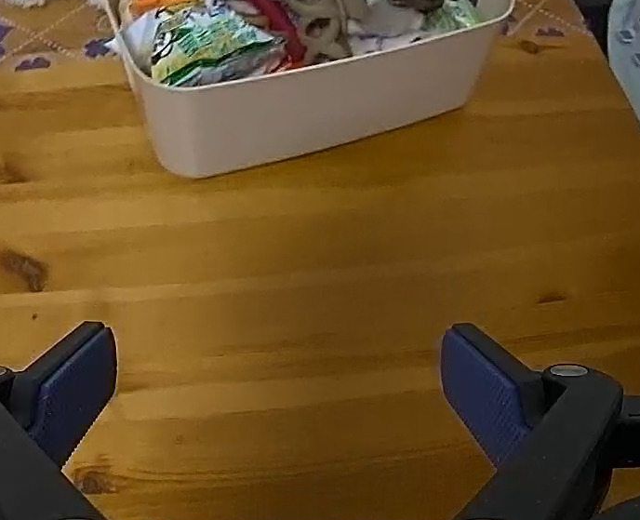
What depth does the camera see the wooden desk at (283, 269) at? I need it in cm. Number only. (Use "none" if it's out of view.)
50.9
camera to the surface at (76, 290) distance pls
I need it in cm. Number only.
48.3
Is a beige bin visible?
Yes
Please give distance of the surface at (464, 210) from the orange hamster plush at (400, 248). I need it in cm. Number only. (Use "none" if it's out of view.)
none
